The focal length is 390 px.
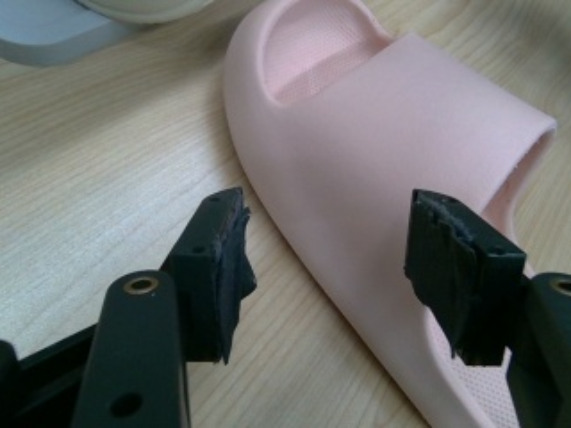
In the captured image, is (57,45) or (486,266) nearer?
(486,266)

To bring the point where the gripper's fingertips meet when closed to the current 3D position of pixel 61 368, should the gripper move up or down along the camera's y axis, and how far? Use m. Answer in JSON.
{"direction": "down", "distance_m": 0.019}

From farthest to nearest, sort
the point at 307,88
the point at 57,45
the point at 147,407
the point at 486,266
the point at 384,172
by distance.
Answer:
the point at 307,88, the point at 57,45, the point at 384,172, the point at 486,266, the point at 147,407

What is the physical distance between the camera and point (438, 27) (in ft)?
0.939

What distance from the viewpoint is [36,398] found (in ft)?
0.201

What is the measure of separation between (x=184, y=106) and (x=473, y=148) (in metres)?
0.125

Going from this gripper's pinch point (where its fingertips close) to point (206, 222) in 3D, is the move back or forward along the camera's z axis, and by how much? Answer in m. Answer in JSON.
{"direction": "back", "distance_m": 0.027}

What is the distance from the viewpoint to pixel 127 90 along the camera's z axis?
173 mm

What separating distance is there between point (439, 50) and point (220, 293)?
0.147 m

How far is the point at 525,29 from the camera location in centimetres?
34.0

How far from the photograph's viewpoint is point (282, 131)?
154 mm

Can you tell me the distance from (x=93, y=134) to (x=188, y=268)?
11.3 cm

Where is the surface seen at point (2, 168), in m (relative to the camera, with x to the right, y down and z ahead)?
(-0.104, -0.017, 0.142)

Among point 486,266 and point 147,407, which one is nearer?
point 147,407

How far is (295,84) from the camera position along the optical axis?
0.611ft

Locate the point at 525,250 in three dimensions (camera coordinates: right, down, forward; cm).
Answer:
(14.8, 2.3, 23.5)

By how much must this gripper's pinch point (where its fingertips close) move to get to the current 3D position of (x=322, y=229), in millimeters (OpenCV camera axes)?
(4, -2, 39)

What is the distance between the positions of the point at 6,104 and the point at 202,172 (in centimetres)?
7.9

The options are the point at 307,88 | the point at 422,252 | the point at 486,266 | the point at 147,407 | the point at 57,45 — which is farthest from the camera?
the point at 307,88

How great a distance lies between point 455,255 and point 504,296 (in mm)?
12

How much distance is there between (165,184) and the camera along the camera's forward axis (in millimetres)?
163

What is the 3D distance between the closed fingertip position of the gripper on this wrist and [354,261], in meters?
0.039

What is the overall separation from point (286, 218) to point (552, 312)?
11.0cm

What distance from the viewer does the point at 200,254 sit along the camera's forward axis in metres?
0.074

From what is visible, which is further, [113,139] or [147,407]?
[113,139]

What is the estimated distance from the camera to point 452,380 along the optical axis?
139mm

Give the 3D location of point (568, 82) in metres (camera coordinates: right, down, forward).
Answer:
(0.249, -0.115, 0.335)
